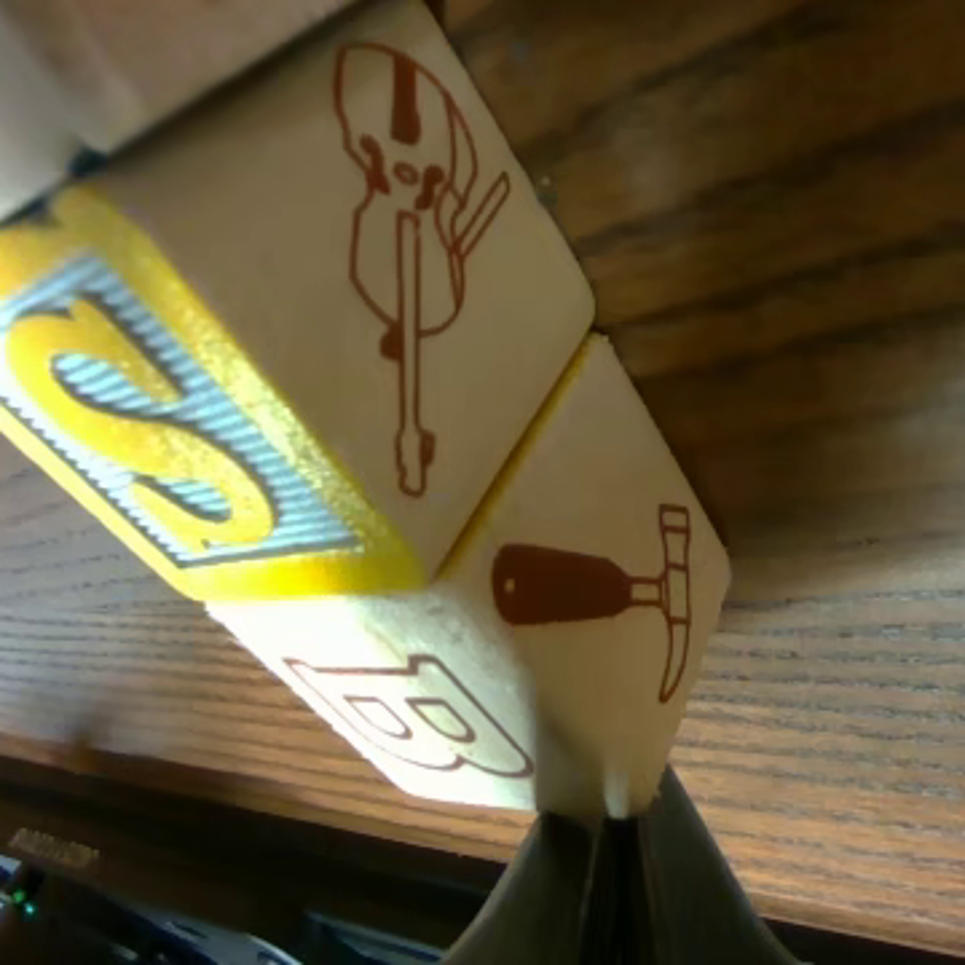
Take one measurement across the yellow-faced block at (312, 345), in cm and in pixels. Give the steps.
Physical span ≈ 4.0 cm
Edges: (71, 492), (540, 207)
Apparent span = √((540 - 71)² + (492 - 207)²) = 549 px
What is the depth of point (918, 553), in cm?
8.3
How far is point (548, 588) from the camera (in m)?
0.067
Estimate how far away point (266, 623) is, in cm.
6.7
